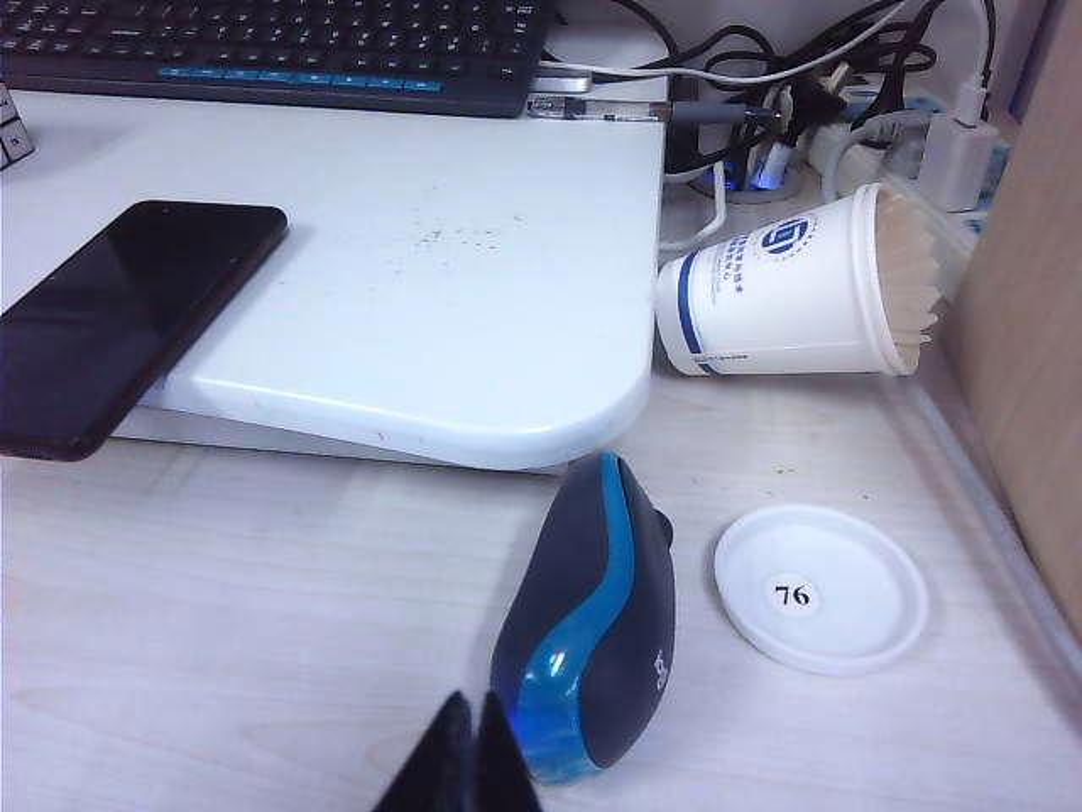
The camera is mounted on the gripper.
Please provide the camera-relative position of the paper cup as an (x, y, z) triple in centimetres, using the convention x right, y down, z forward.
9.0, -4.1, 29.7
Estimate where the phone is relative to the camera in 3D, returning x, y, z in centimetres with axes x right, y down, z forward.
-15.7, -3.0, 27.6
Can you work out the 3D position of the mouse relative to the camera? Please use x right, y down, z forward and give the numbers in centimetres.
0.8, 6.0, 19.1
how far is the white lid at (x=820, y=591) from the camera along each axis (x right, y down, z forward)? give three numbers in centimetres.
9.2, 6.4, 26.2
